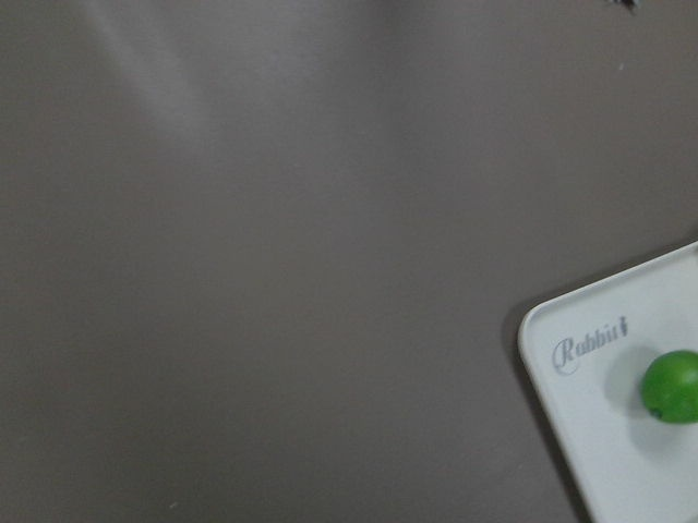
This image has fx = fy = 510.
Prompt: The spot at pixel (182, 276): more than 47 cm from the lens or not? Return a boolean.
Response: False

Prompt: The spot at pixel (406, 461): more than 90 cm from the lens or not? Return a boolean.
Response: False

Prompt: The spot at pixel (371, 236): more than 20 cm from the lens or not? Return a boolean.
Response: True

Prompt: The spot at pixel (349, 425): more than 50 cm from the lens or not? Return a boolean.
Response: False

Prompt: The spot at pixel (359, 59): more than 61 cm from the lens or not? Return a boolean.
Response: False

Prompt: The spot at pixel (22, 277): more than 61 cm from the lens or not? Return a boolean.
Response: False

